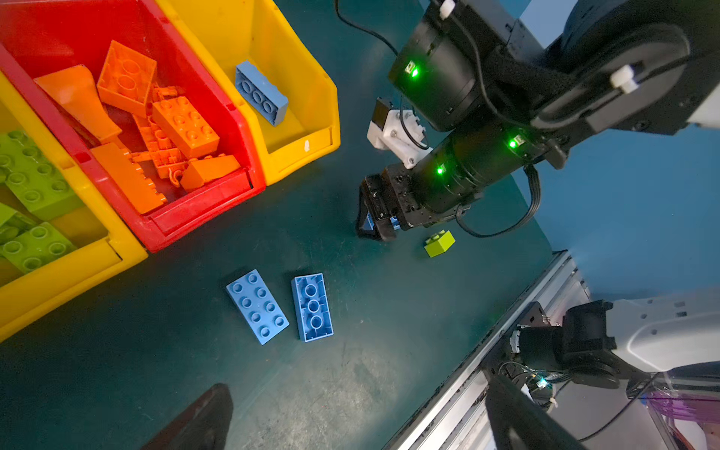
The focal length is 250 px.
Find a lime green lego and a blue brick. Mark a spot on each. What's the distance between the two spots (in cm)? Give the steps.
Lime green lego: at (441, 241), depth ≈ 36.7 cm
Blue brick: at (248, 291), depth ≈ 24.4 cm
Gap in the image plane ≈ 23.2 cm
Depth gap = 36.7 - 24.4 = 12.3 cm
Distance = √(gap in the image plane² + depth gap²) = √(23.2² + 12.3²) = 26.3 cm
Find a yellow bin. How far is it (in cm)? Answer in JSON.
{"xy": [233, 32], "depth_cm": 29.2}
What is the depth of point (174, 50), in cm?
21.6
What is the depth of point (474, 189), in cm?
21.3
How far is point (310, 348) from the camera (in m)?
0.275
